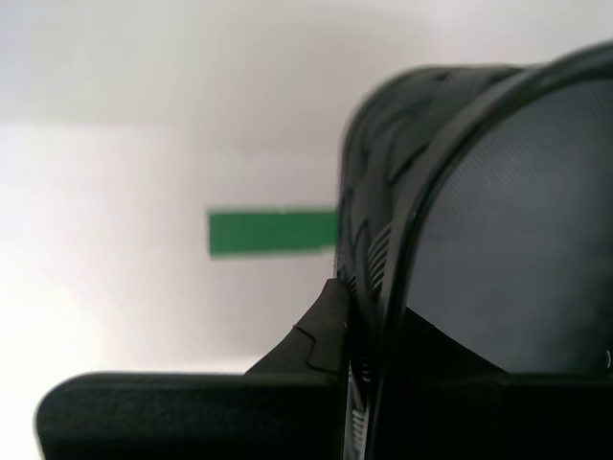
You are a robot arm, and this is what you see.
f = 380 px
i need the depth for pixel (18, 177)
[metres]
0.158 metres

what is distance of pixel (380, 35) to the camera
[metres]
0.184 metres

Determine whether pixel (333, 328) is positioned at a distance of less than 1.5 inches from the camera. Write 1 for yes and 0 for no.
0

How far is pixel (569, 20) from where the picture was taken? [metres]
0.218 metres

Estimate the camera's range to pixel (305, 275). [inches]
7.9 inches

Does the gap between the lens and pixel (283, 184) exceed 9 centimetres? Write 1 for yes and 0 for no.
1

